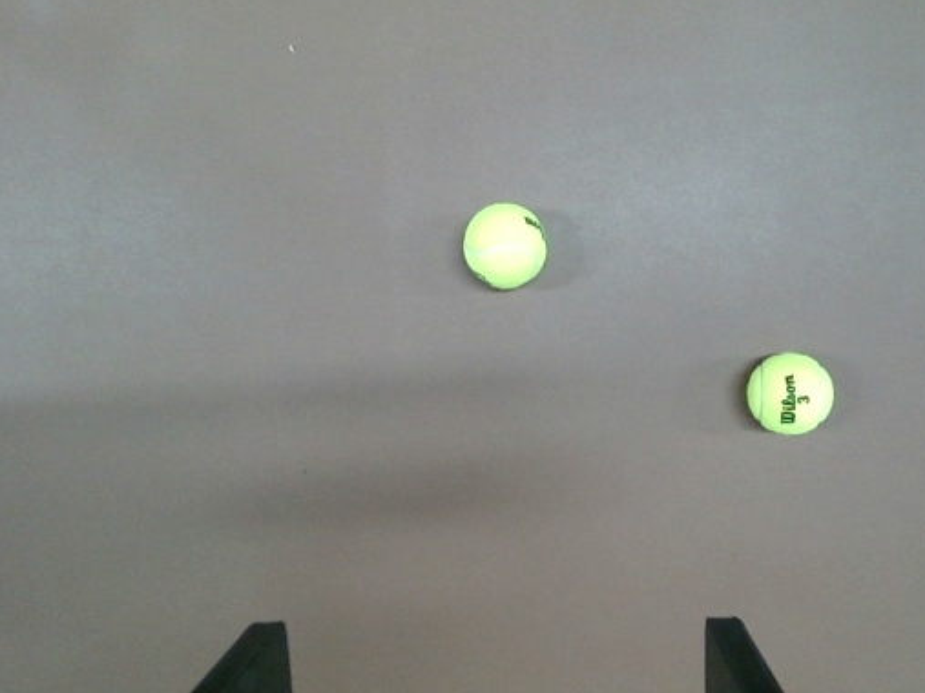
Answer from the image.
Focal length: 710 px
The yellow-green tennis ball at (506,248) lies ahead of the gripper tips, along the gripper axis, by 40.0 centimetres.
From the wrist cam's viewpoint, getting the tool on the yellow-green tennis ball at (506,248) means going up.
